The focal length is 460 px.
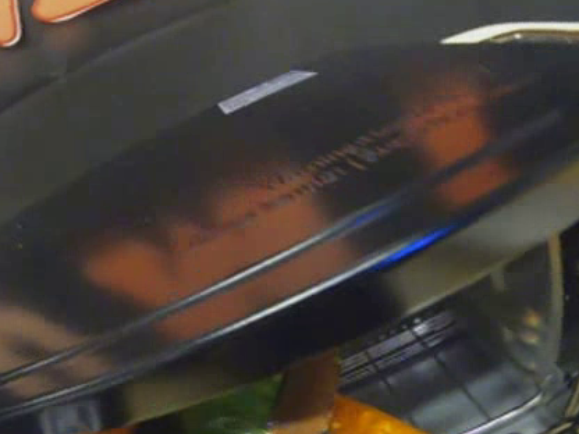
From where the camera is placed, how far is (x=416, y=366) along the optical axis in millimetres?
210

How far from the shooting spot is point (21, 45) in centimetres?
41.7

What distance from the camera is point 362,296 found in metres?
0.068

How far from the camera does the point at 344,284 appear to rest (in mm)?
67

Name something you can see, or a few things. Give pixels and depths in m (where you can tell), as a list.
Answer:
- rack (446, 377): 0.197 m
- open toaster oven (306, 189)

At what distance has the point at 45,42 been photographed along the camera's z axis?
0.424 m

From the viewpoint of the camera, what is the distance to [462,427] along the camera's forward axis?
16.9 centimetres

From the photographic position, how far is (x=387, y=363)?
0.719 ft

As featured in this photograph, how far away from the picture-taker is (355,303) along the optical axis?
69 mm
